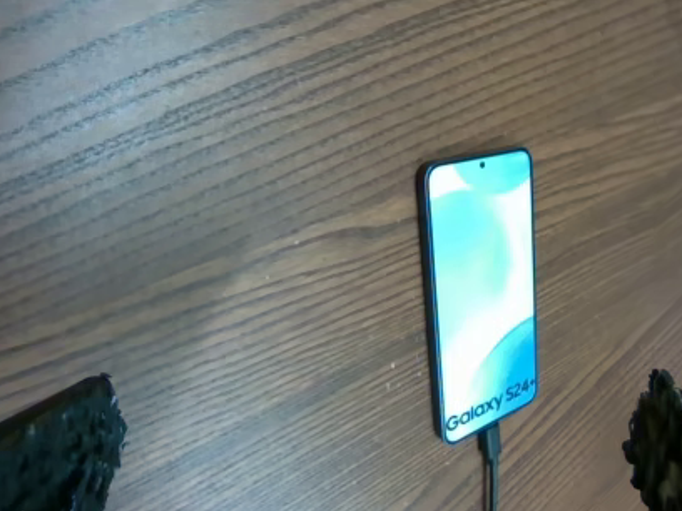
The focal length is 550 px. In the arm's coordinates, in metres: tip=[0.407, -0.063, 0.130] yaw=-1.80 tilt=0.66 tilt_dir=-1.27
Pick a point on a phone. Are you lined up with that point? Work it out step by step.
Phone: at (473, 189)
Spot straight below the gripper: (181, 260)
Gap right in the picture: about 0.146 m
Gap up in the picture: about 0.023 m
Picture right, in the arm's axes = (cos(yaw), sin(yaw)) = (cos(-1.80), sin(-1.80)) = (-0.227, -0.974)
Picture up, in the arm's axes = (-sin(yaw), cos(yaw)) = (0.974, -0.227)
Move = gap right * picture right + gap up * picture up = 0.146 * (-0.227, -0.974) + 0.023 * (0.974, -0.227) = (-0.011, -0.147) m
New position = tip + move = (0.407, -0.063) + (-0.011, -0.147) = (0.396, -0.210) m
Distance to move = sqrt((-0.011)^2 + (-0.147)^2) = 0.147 m
Lined up (within 0.02 m)? 0.147 >= 0.02, so no
